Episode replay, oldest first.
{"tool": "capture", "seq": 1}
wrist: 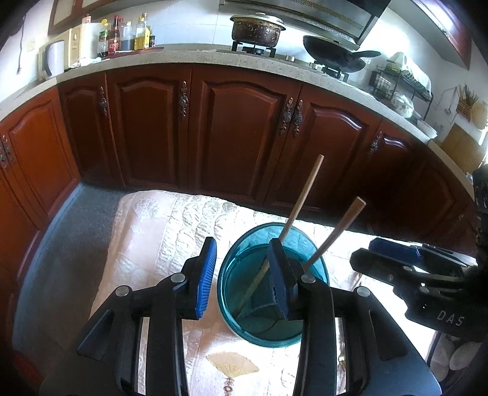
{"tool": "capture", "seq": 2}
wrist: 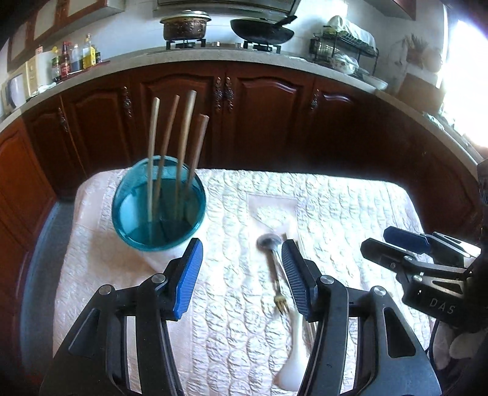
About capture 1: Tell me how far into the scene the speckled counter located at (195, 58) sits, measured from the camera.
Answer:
Roughly 49.6 centimetres from the viewpoint.
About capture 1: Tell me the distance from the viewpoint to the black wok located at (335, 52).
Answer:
It's roughly 55.6 centimetres from the lens.
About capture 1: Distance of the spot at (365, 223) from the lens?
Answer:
Looks like 106.1 centimetres.
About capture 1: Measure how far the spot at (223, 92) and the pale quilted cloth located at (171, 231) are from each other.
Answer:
That's roughly 55.1 centimetres.
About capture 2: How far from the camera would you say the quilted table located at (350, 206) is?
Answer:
Close to 37.3 centimetres.
